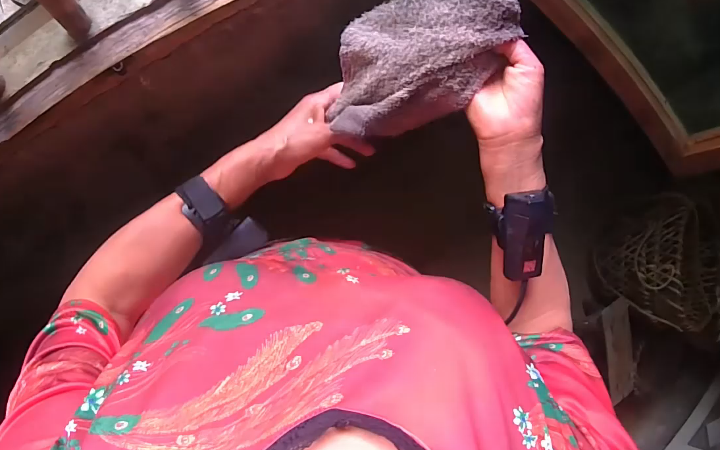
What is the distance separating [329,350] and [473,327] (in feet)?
0.315

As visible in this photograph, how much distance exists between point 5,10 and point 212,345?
1.714ft

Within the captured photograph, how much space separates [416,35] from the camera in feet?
0.969

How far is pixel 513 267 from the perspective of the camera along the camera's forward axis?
1.022 feet

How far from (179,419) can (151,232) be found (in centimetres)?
19.2

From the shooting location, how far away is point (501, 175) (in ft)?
1.058

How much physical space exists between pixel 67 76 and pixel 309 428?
36.4 centimetres

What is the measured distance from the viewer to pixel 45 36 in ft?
0.908

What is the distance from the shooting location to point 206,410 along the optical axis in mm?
169

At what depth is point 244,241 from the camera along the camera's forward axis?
0.381 metres

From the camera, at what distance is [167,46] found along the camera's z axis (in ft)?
1.098

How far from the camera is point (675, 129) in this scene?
0.386m

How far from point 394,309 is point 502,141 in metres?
0.166

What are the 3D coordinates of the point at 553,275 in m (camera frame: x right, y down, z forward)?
(0.183, 0.049, 0.349)

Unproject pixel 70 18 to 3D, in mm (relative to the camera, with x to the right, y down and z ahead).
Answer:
(-253, -182, 256)

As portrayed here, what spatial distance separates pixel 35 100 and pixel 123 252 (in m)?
0.182

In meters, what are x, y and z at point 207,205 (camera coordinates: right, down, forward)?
(-0.134, -0.016, 0.338)

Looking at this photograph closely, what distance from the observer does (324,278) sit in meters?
0.263
